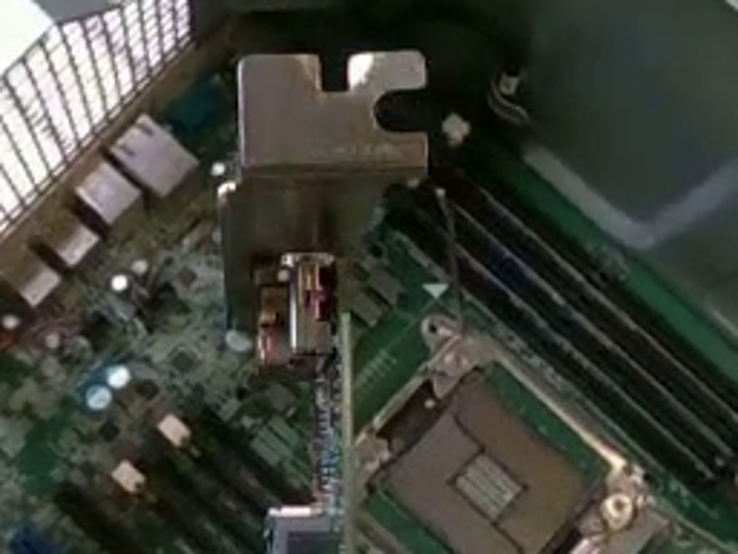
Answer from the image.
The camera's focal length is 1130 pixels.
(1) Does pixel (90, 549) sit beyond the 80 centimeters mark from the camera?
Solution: No
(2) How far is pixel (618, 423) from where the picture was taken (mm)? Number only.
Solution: 381
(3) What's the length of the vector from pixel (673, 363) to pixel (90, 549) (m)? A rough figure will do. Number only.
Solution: 0.20
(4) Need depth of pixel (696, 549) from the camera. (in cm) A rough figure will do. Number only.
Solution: 38
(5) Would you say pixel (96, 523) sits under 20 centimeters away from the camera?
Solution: No
